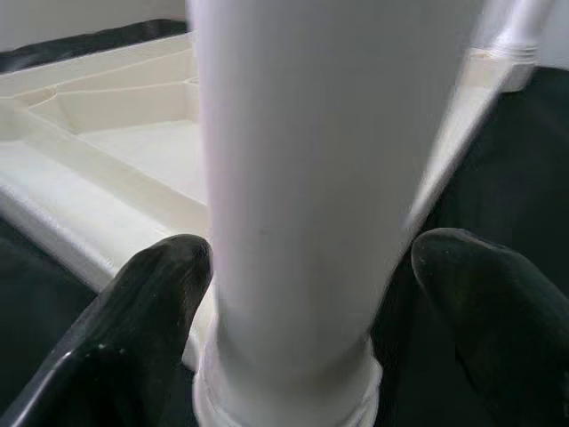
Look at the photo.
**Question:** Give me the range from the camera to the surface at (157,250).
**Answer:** approximately 78 millimetres

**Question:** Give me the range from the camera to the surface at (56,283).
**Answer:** approximately 161 millimetres

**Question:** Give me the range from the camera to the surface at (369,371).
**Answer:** approximately 97 millimetres

